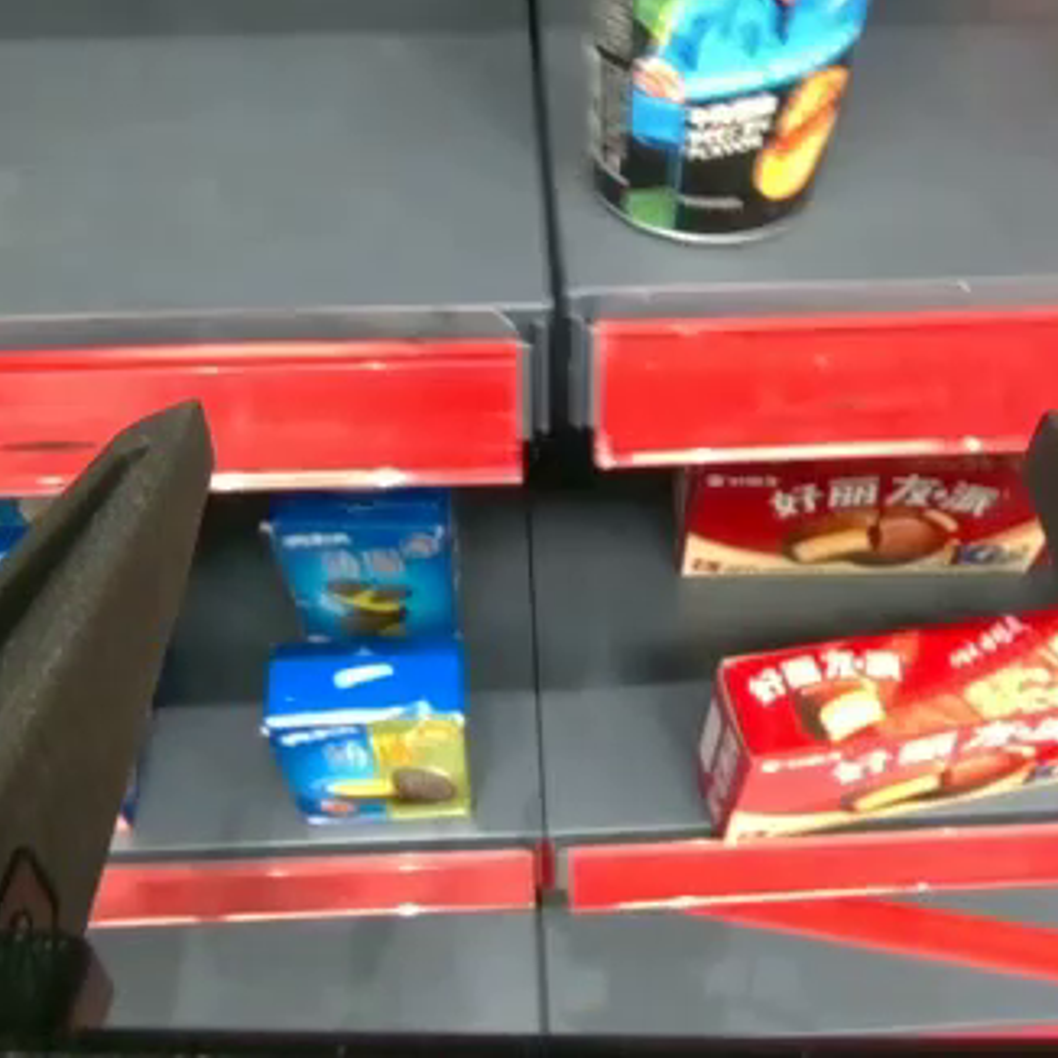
Width across the dark blue cracker box at [365, 702], please. I need it in centimeters. Tell me briefly.
Maybe 9.8 cm.
Compute the depth of the can at [731, 4] in camera coordinates. I need it in centimeters. Tell me briefly.
About 25.7 cm from the camera.
Depth reading at the red wafer box at [897, 722]? I need it in centimeters. Tell me briefly.
Around 56.2 cm.
